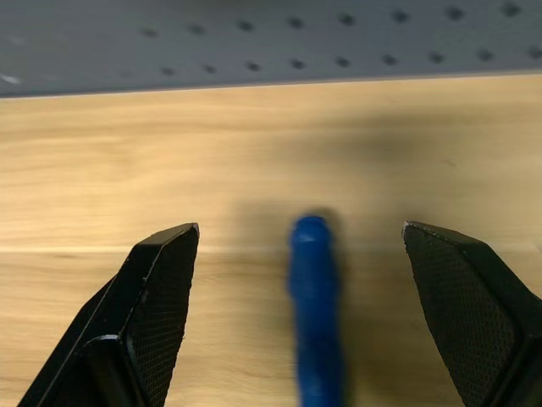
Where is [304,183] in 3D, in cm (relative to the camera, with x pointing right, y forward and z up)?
(1.6, 15.2, 1.0)

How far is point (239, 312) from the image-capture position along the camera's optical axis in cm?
12.8

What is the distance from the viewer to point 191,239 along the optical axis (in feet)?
0.312

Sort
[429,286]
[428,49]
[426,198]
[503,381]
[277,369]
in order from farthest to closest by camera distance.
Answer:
[428,49], [426,198], [277,369], [429,286], [503,381]

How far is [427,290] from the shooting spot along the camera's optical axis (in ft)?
0.286

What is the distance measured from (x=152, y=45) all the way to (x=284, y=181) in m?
0.118

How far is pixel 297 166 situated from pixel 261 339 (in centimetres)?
7.7

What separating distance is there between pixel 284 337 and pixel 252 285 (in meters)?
0.023

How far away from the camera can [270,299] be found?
13.0cm

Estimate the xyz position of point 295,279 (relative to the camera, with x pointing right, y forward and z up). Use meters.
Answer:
(0.010, 0.127, -0.028)

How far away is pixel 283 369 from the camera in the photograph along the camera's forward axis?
0.384ft

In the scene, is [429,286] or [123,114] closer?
[429,286]

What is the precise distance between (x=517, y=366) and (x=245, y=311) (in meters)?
0.089

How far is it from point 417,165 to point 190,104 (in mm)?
120

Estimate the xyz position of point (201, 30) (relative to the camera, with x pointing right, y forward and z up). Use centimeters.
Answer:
(-3.7, 18.3, 9.7)

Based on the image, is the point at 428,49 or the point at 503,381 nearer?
the point at 503,381

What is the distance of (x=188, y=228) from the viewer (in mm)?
94

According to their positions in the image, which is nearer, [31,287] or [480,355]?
[480,355]

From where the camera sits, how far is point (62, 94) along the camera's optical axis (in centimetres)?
21.1

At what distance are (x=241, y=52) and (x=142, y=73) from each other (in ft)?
0.211

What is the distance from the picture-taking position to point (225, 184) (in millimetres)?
158

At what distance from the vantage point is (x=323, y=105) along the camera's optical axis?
17.0 cm

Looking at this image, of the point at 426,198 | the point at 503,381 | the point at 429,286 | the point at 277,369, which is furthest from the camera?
the point at 426,198
